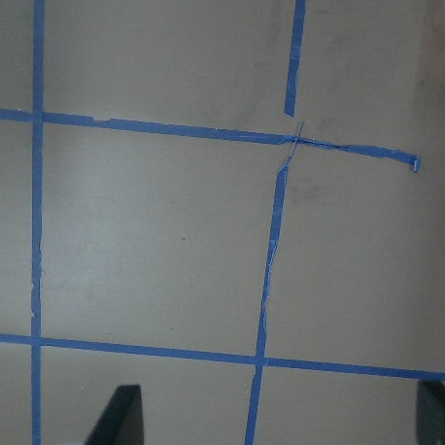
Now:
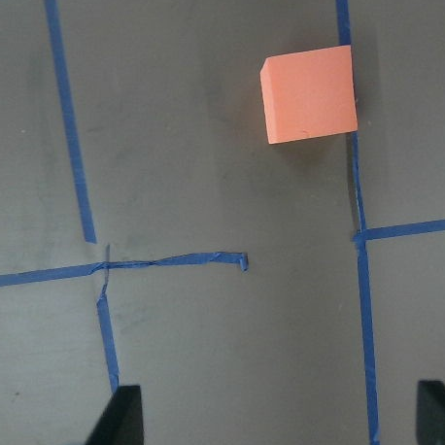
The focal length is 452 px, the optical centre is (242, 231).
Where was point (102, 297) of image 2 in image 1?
[284, 168]
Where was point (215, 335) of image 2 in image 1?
[371, 224]
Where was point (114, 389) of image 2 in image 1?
[270, 253]
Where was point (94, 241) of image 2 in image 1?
[292, 115]
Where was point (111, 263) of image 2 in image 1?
[300, 138]
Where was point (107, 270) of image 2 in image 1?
[295, 144]
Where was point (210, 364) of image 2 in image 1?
[359, 250]
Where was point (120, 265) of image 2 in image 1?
[308, 142]
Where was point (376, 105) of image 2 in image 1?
out of view
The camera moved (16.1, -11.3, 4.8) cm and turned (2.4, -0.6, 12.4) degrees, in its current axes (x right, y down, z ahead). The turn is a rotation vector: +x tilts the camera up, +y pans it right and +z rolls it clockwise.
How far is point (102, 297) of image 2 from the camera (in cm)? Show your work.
In image 1: (284, 168)
Lens distortion: small
With the camera's turn undone = (284, 168) rotated by (-2.4, 0.6, -12.4) degrees = (276, 179)
Shift in x = 276 − 102 = 174 px
Pixels from centre = 276 − 242 = 34 px
Depth = (focal length × move right − pixels from centre × move ahead) ÷ shift = (452 × 16.1 − 34 × 4.8) ÷ 174 = (7277.2 − 163.2) ÷ 174 = 7114 ÷ 174 = 40.9 cm
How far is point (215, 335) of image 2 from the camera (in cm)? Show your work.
In image 1: (371, 224)
Lens distortion: small
With the camera's turn undone = (371, 224) rotated by (-2.4, 0.6, -12.4) degrees = (373, 215)
Shift in x = 373 − 215 = 158 px
Pixels from centre = 373 − 242 = 131 px
Depth = (focal length × move right − pixels from centre × move ahead) ÷ shift = (452 × 16.1 − 131 × 4.8) ÷ 158 = (7277.2 − 628.8) ÷ 158 = 6648.4 ÷ 158 = 42.1 cm
